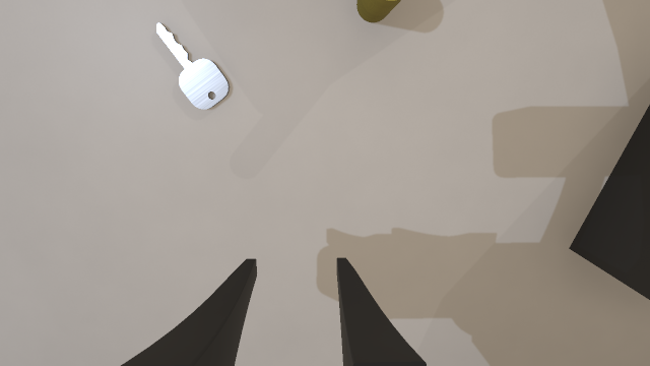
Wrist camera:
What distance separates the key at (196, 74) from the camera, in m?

0.171m

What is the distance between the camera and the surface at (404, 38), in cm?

17.2cm

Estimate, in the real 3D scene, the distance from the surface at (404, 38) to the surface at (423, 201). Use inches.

3.5in

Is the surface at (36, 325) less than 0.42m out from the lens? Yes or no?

Yes

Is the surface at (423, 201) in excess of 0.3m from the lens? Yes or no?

No

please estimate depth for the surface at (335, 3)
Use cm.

16.7cm

